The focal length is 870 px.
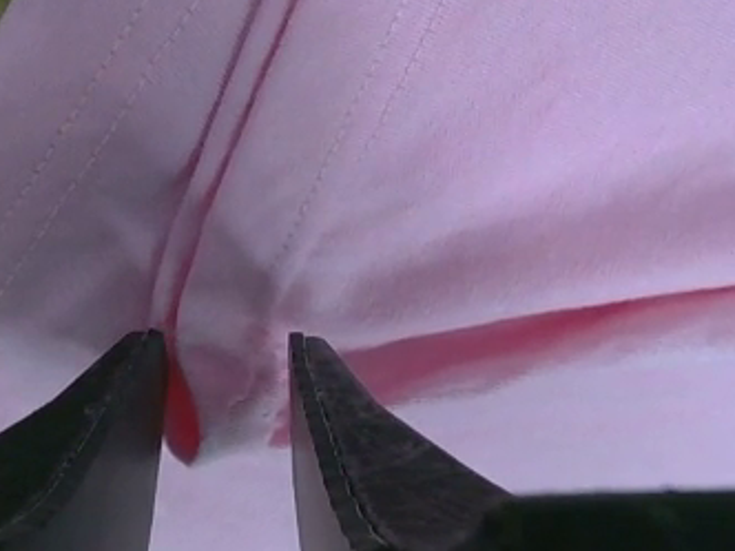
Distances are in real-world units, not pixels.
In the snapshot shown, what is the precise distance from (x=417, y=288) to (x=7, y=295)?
0.241 feet

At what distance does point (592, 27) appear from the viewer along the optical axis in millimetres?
145

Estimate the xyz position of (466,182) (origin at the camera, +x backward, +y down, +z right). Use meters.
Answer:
(-0.154, -0.016, 0.017)

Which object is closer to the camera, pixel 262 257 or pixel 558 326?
pixel 262 257

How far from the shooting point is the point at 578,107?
153 mm

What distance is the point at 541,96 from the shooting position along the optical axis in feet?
0.489

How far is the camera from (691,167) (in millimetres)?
167

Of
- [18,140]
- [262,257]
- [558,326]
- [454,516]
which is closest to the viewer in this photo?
[454,516]

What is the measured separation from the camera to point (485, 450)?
0.652 feet

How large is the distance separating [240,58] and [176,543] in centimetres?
11.2

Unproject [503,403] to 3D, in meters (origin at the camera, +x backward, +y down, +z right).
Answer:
(-0.191, 0.027, 0.029)

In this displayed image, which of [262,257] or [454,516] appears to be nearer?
[454,516]

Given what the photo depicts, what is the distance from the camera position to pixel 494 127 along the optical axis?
0.490 ft

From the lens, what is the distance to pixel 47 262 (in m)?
0.140

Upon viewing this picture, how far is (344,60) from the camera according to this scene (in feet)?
0.444

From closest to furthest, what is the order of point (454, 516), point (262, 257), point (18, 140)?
point (454, 516) < point (18, 140) < point (262, 257)

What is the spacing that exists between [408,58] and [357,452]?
0.230ft

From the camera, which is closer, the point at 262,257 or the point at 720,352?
the point at 262,257

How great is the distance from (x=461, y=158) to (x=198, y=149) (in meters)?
0.045

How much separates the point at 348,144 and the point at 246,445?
66 millimetres

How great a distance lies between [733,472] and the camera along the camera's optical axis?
0.758ft

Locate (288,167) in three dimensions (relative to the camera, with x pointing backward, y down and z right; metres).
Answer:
(-0.142, -0.018, -0.013)

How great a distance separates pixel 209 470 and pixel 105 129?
80 mm
